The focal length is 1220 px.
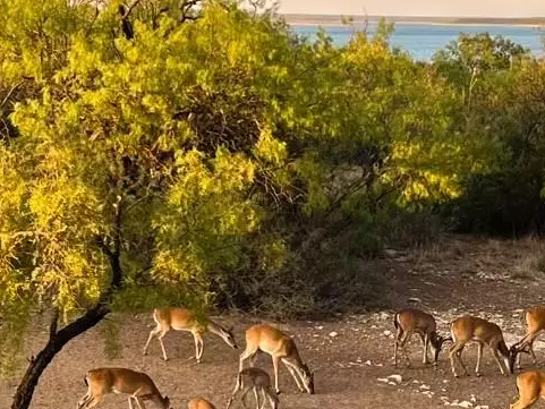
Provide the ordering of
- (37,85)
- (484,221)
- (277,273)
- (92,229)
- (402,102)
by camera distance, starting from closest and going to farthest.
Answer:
1. (92,229)
2. (37,85)
3. (277,273)
4. (402,102)
5. (484,221)

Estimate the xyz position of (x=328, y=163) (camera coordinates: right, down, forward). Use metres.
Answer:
(1.19, -0.87, 26.00)

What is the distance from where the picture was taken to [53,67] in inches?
629

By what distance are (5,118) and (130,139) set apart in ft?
9.03

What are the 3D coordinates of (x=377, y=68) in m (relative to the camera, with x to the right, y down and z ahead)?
(2.71, -3.50, 31.21)

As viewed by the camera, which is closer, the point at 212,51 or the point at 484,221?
the point at 212,51

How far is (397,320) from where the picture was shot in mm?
19350

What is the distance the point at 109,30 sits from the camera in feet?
58.5

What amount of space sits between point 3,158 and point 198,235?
1914 mm

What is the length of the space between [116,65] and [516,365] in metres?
8.38

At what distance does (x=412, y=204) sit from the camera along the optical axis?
2960cm

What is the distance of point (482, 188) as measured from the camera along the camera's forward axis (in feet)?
110

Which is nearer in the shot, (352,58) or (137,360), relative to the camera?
(137,360)

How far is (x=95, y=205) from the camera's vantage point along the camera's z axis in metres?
10.5

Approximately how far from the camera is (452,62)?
44.9m

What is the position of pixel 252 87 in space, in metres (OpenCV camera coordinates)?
(-0.31, -1.80, 18.80)

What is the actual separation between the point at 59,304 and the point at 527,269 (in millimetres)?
19014

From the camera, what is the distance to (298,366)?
17.7m

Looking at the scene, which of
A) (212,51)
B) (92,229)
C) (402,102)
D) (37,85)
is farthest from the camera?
(402,102)

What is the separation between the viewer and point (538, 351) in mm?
20539

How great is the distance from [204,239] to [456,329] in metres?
7.83

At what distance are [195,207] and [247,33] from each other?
24.3 feet

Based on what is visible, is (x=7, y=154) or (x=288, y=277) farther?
(x=288, y=277)
